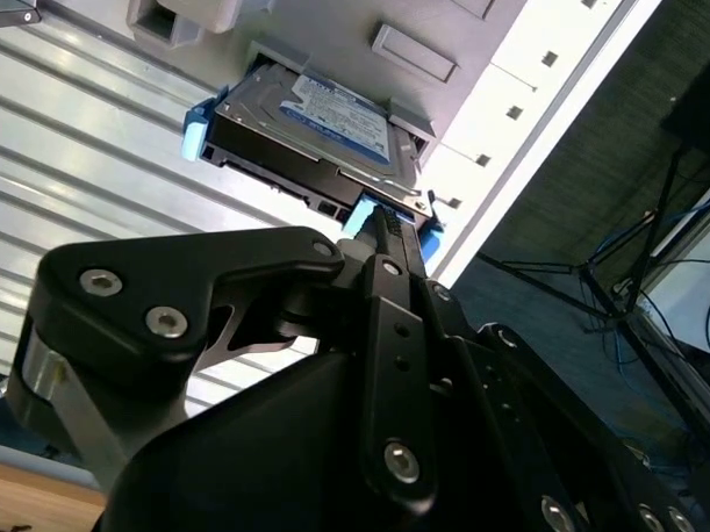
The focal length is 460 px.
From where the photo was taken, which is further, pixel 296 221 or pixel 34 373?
pixel 296 221

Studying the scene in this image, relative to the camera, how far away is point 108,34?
30.6cm

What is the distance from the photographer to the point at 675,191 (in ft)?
3.942

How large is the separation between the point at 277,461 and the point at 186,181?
13.17 inches

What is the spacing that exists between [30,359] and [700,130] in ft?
4.630

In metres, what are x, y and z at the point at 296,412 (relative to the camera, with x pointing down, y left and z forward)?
(0.023, 0.009, 0.073)

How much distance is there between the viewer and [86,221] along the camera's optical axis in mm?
381

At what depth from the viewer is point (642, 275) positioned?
1032 millimetres

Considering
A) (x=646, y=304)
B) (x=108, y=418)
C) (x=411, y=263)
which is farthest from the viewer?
(x=646, y=304)

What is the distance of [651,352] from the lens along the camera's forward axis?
0.954m

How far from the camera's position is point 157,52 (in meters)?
0.309

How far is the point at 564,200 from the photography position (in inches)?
48.65

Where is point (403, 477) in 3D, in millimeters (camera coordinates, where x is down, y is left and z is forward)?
(29, -7, 62)

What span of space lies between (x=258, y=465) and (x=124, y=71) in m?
0.338

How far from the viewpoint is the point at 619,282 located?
1337 mm

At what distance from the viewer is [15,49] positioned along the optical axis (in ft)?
1.025

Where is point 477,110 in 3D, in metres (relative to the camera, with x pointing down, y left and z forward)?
(-0.111, -0.087, 0.327)

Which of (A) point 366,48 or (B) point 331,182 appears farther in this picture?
(A) point 366,48

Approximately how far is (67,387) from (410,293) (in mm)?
75

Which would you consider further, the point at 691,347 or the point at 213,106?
the point at 691,347

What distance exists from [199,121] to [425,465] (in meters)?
0.153

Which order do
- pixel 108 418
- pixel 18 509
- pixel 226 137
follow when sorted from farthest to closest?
pixel 18 509
pixel 226 137
pixel 108 418

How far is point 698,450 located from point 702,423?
114.6 cm
